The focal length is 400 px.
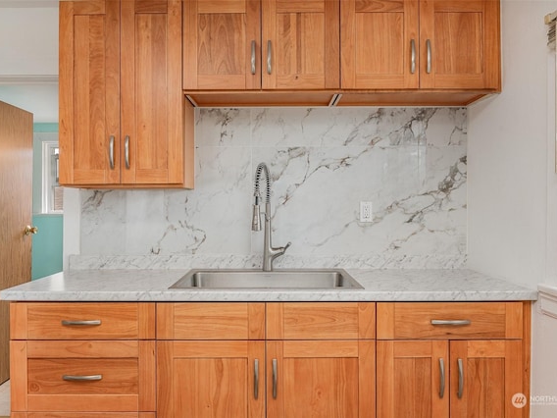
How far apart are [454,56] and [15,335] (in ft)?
7.30

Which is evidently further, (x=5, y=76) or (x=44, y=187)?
(x=44, y=187)

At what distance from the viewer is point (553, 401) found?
4.88 feet

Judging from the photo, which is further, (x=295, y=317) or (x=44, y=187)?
(x=44, y=187)

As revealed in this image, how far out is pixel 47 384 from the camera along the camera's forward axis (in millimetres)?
1606

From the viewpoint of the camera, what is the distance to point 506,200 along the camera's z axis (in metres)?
1.83

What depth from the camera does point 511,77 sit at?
1.79m

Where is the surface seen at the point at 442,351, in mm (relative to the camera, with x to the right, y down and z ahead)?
(649, 564, 1611)

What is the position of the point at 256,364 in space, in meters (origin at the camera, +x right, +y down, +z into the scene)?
(-0.09, 0.61, 1.60)

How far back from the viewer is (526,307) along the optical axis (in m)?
1.63

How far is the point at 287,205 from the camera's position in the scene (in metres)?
2.22

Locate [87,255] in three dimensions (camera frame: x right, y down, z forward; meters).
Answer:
(-1.05, 0.26, 2.20)

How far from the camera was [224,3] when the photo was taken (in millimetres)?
1857

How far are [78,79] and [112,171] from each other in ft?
1.48

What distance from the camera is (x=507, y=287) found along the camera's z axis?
5.49 ft

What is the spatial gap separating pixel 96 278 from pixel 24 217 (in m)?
1.55

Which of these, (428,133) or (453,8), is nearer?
(453,8)

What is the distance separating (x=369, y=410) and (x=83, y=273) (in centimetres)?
152

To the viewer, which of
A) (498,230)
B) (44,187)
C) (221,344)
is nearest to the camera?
(221,344)

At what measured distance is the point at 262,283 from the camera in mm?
2155

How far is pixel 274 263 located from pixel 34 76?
1663mm

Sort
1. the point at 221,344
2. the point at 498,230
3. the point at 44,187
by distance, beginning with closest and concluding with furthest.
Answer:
the point at 221,344
the point at 498,230
the point at 44,187

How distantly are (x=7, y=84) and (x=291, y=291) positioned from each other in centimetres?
199
